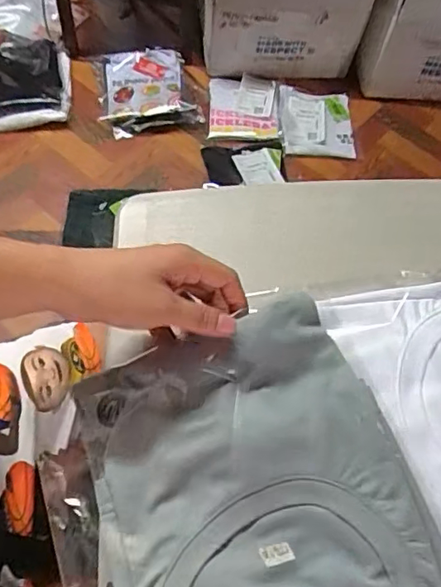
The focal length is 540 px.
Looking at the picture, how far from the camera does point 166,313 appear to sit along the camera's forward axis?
13.60 inches

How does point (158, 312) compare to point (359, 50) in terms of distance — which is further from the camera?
point (359, 50)

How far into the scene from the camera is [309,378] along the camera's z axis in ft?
1.284

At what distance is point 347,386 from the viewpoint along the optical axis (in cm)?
39.0

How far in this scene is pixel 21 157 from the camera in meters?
1.483

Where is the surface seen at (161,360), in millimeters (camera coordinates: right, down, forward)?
(-42, 48, 386)

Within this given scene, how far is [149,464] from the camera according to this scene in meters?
0.367

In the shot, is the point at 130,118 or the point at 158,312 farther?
the point at 130,118

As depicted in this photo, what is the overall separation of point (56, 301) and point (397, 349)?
0.261 meters

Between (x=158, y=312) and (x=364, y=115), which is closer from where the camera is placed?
(x=158, y=312)

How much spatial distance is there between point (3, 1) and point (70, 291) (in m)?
1.732

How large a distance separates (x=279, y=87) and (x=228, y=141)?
232mm

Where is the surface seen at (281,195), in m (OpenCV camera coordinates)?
(0.058, -0.093, 0.502)

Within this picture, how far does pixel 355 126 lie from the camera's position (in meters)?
1.509

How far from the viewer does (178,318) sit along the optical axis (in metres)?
0.349

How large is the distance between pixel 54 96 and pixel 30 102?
7.4cm

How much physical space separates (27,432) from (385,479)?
33.9 centimetres

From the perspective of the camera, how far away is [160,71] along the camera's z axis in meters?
1.547

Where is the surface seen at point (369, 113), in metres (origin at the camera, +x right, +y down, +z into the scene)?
(0.435, -0.525, 1.533)

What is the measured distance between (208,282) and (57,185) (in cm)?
113.9

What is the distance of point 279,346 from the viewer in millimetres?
387
